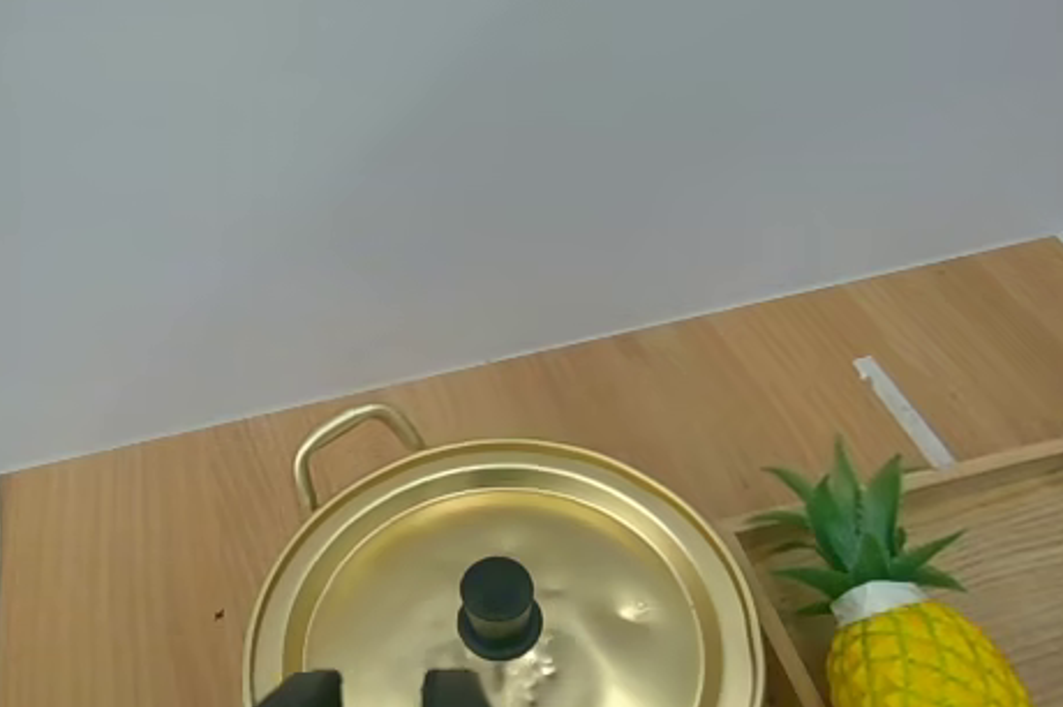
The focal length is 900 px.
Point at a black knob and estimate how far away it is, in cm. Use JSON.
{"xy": [497, 606], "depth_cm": 27.4}
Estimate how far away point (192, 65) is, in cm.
32.6
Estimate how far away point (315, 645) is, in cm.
30.4
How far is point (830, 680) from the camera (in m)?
0.323
